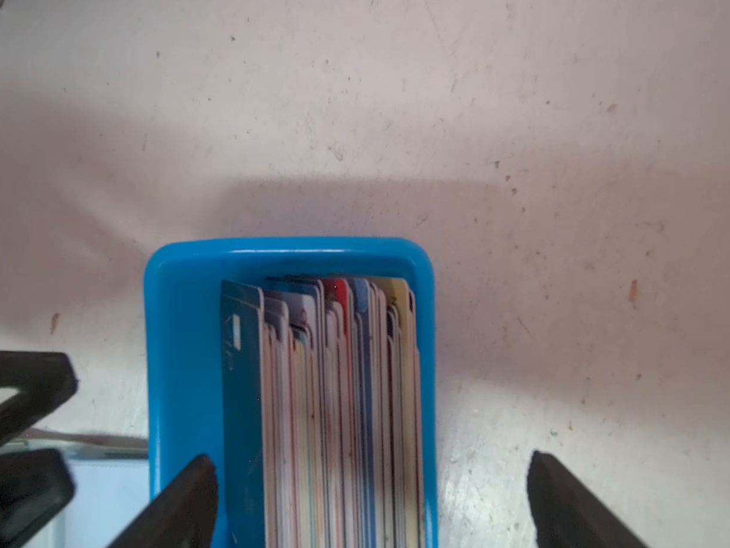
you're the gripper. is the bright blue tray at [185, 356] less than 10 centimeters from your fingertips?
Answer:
yes
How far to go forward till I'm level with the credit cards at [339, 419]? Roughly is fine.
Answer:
2 centimeters
